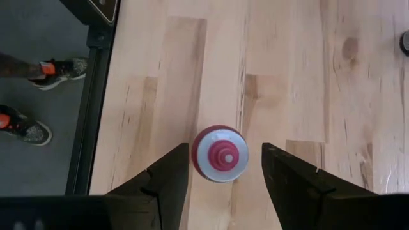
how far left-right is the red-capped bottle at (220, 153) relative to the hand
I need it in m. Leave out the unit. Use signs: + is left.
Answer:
0.004
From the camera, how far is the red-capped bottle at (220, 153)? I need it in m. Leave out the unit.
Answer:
0.102
